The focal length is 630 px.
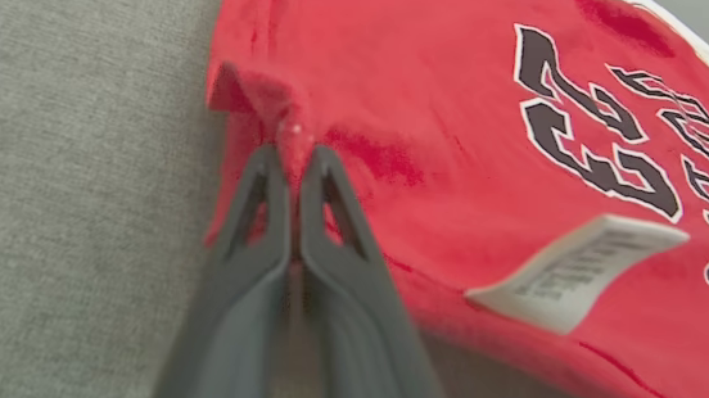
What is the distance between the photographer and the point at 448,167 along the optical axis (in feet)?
0.723

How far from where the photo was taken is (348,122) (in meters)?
0.200

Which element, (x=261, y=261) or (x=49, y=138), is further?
(x=49, y=138)

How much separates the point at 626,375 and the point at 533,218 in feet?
0.191

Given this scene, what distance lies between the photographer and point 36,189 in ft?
0.514

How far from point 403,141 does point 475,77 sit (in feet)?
0.249

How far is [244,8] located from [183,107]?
0.048 meters

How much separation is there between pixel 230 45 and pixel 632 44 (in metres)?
0.285

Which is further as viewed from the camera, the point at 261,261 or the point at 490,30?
the point at 490,30

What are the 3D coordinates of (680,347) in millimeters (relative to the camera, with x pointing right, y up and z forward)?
(112, -51, 230)

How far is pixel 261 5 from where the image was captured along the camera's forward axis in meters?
0.218

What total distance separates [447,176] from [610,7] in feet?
0.766

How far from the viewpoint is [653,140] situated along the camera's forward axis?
1.048 ft

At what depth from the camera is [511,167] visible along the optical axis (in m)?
0.243

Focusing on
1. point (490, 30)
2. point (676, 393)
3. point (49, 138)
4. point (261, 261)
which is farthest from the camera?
point (490, 30)

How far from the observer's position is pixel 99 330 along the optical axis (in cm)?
14.9

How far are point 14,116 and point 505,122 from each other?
0.599ft

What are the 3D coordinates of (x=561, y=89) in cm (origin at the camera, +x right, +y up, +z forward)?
(10.0, 5.3, 30.5)

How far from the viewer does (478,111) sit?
0.840 feet

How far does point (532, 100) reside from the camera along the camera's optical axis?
28.4cm

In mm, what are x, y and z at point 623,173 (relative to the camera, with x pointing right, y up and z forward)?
(118, 12, 283)

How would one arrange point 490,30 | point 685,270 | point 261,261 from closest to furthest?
point 261,261 → point 685,270 → point 490,30
